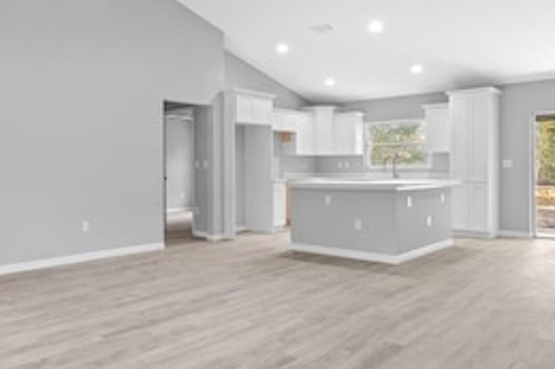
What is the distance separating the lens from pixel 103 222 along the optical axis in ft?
19.9

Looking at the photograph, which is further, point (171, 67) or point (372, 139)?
point (372, 139)

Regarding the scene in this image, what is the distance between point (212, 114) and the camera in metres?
7.74

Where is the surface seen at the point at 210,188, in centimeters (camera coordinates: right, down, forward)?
(-112, 6, 786)

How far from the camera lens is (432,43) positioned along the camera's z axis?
750cm

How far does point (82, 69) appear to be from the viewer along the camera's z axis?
5.80 meters

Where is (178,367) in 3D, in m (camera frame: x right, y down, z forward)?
(-0.57, 1.02, 2.78)

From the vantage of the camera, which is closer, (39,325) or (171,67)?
(39,325)

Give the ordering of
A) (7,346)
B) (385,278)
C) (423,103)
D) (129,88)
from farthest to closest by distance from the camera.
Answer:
(423,103)
(129,88)
(385,278)
(7,346)

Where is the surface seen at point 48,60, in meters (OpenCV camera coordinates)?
(-2.66, -1.42, 5.47)

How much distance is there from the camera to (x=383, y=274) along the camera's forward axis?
5.33 metres

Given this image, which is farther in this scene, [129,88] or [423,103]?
[423,103]

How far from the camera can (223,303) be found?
4.11m

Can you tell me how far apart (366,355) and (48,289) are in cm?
302

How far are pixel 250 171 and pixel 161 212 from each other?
8.10 ft

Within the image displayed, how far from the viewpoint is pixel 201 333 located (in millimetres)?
3370

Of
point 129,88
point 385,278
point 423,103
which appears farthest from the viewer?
point 423,103

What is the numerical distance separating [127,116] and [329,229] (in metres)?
2.95

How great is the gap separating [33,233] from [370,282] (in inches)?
143

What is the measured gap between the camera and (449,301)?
4.32 meters

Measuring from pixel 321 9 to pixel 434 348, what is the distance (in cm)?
499

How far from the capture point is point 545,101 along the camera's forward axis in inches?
327

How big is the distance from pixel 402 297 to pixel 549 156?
534 centimetres
